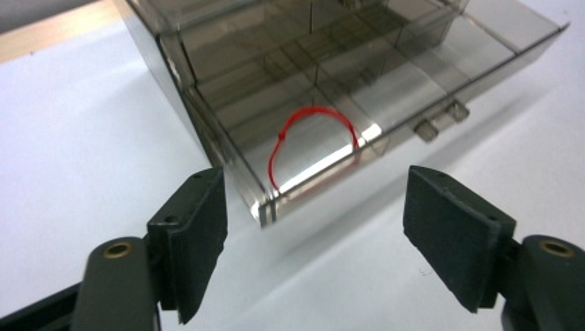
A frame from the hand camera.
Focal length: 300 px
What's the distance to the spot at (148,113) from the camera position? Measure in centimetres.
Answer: 24.5 cm or so.
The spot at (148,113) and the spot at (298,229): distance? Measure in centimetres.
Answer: The distance is about 15.6 cm.
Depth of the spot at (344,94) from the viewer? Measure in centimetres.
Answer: Depth: 24.5 cm.
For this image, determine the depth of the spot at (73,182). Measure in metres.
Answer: The spot at (73,182) sits about 0.211 m away.
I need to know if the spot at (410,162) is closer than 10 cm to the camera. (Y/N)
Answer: N.
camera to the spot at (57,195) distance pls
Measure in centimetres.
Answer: Looks like 20.6 cm.
